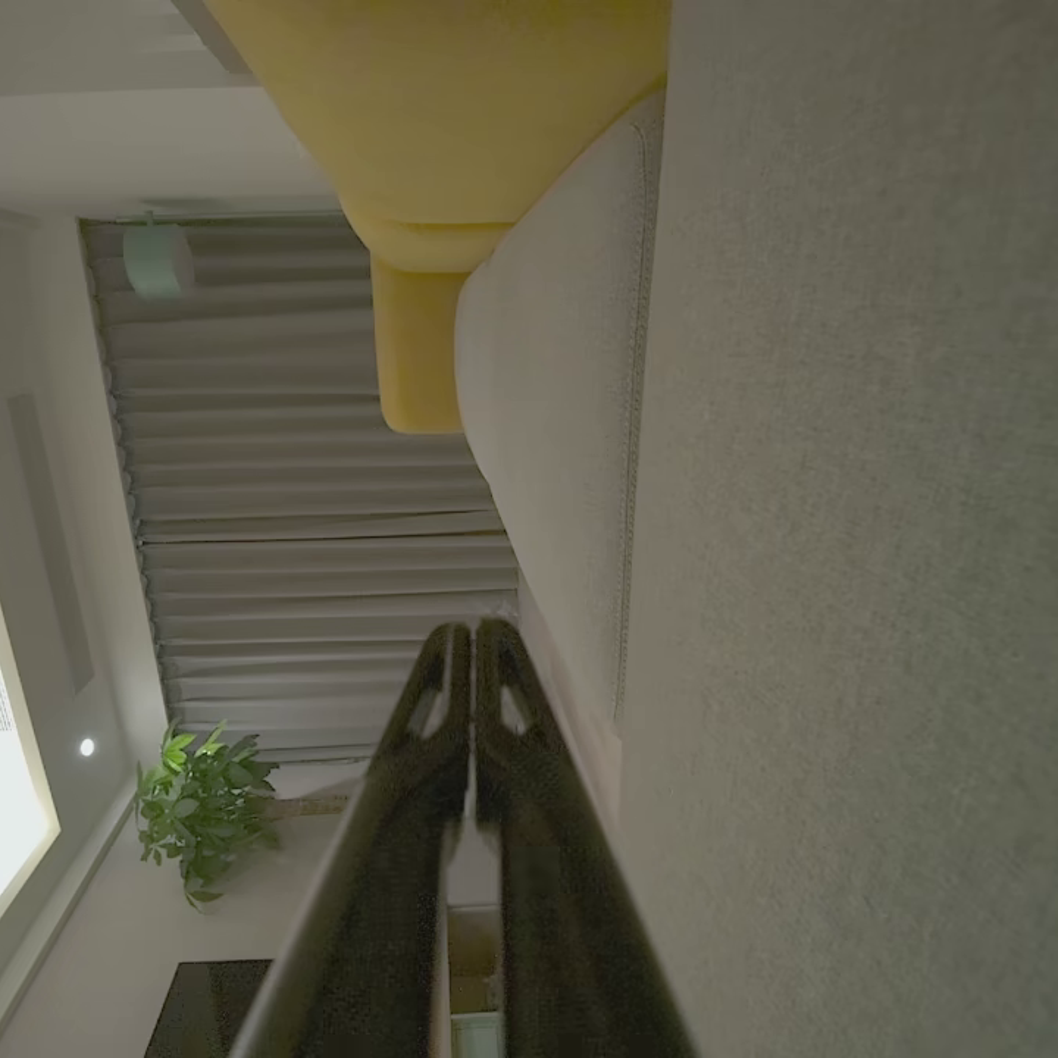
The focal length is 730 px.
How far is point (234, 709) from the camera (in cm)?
434.5
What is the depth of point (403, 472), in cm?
390.4
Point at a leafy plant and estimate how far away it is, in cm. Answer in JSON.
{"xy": [206, 795], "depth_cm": 346.8}
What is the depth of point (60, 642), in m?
3.743
